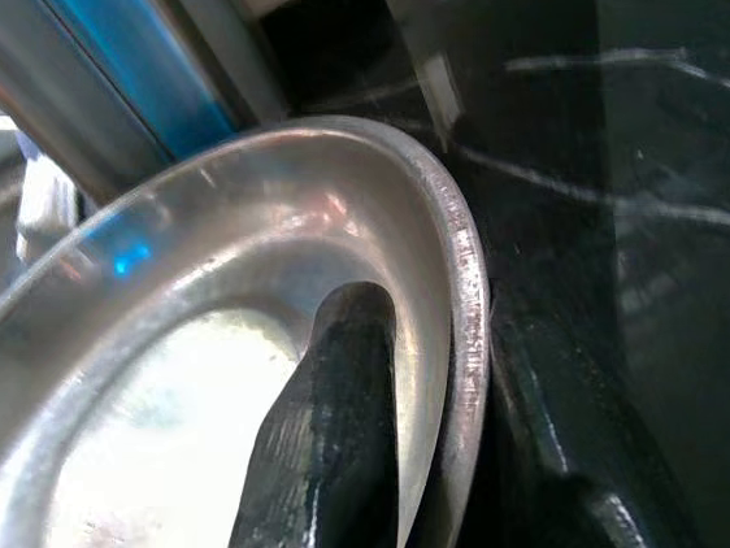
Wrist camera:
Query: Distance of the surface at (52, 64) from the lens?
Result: about 194 millimeters
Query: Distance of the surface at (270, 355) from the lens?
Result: about 159 millimeters
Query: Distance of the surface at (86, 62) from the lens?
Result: about 196 millimeters
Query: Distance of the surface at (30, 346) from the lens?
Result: about 190 millimeters
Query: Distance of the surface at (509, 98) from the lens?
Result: about 181 millimeters
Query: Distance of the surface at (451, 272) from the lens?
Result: about 99 millimeters
